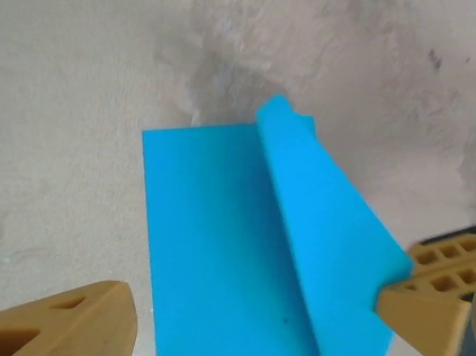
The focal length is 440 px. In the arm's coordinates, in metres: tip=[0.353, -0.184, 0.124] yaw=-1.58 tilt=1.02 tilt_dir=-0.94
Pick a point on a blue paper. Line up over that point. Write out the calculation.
Blue paper: pixel (234, 261)
Going straight down, the gripper lands at: (65, 240)
Gap right in the image ≈ 0.075 m
Gap up in the image ≈ -0.017 m
Image right, in the arm's axes = (cos(yaw), sin(yaw)) = (cos(-1.58), sin(-1.58)) = (-0.009, -1.000)
Image up, in the arm's axes = (-sin(yaw), cos(yaw)) = (1.000, -0.009)
Move = gap right × image right + gap up × image up = 0.075 × (-0.009, -1.000) + (-0.017) × (1.000, -0.009) = (-0.018, -0.075) m
Target = tip + move = (0.353, -0.184) + (-0.018, -0.075) = (0.335, -0.259) m
Distance to move = √((-0.018)² + (-0.075)²) = 0.077 m
Lined up before moving (within 0.02 m)? 0.077 ≥ 0.02, so no
